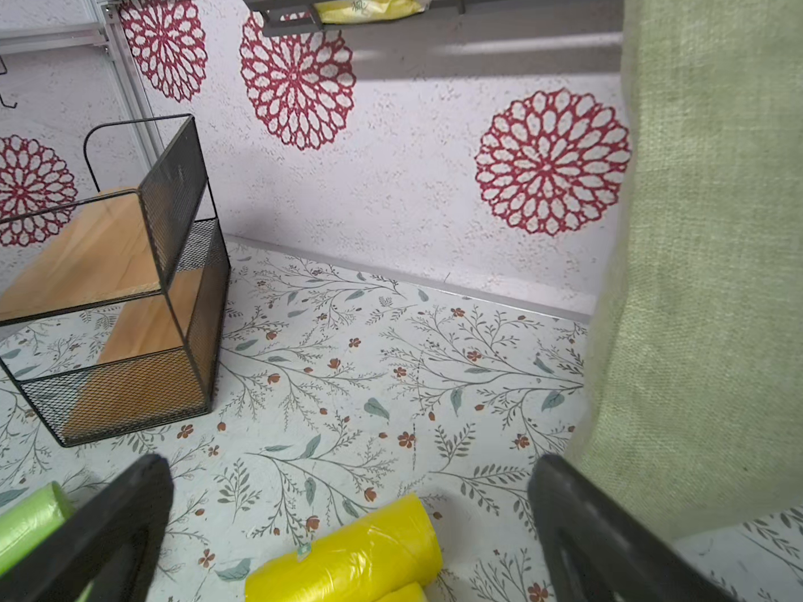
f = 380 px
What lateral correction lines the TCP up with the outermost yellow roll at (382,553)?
That's 2.1 cm to the right.

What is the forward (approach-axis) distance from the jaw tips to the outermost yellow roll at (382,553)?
Still 8.9 cm.

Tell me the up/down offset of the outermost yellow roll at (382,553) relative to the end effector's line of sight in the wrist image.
Approximately 19.8 cm down.

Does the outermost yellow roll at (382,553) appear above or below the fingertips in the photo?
The outermost yellow roll at (382,553) appears below the fingertips in the photo.

